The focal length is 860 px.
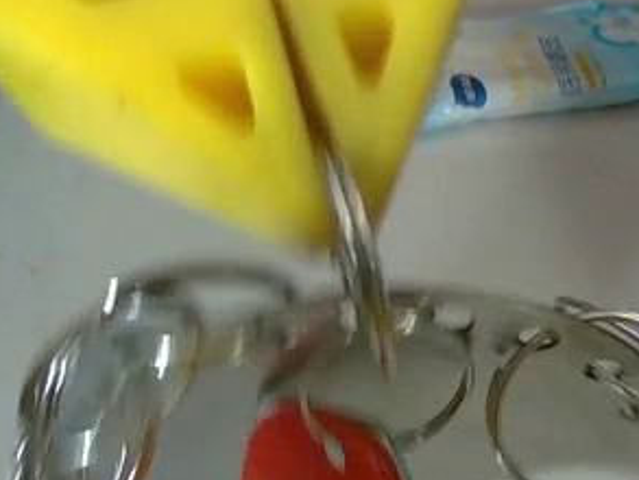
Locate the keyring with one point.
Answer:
[369, 356]

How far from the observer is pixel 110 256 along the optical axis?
1.107 feet

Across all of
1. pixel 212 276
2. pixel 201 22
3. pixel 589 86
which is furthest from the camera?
pixel 589 86

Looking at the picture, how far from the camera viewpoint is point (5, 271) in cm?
33.3

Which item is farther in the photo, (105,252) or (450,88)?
(450,88)

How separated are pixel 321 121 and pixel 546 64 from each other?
35.6cm

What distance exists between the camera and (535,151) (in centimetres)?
37.8

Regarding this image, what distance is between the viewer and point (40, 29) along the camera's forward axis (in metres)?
0.07

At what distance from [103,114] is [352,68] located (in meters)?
0.02

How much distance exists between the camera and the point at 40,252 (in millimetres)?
339

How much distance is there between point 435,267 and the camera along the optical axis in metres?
0.33

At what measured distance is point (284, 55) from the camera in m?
0.07

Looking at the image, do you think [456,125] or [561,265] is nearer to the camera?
[561,265]

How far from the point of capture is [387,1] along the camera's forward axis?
0.07 m

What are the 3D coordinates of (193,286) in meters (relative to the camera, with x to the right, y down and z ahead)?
(-0.045, 0.017, 0.317)

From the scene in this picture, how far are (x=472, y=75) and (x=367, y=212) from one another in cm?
34.2

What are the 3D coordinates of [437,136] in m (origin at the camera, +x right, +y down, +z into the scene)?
(0.054, -0.047, 0.386)

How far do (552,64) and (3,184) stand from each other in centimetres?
25.0
